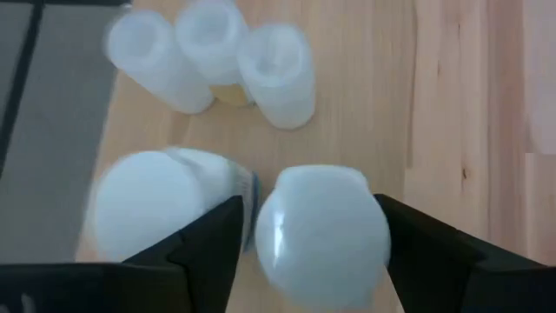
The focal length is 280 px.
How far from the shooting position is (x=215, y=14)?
0.131m

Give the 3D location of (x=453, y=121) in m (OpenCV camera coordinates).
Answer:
(0.188, -0.042, 0.305)

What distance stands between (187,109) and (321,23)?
104mm

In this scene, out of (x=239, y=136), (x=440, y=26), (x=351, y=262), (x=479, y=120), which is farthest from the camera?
(x=440, y=26)

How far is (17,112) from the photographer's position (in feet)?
4.440

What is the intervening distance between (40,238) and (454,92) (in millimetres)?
1585

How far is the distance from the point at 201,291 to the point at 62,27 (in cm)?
187.7

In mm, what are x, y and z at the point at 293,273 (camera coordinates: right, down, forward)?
(3, 30, 74)

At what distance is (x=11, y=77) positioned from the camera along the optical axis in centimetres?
139.8

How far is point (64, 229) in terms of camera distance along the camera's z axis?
119.7 centimetres

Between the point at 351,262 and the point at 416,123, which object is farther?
the point at 416,123

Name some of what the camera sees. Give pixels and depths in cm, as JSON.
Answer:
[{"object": "larger white bottle", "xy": [155, 209], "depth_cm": 9.1}]

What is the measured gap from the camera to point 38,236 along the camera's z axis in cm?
121.2

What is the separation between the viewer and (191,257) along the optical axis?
62 mm

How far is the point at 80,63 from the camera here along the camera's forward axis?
53.37 inches

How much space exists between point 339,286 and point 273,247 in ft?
0.066

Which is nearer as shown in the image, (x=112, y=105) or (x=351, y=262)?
(x=351, y=262)

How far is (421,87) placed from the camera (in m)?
0.315
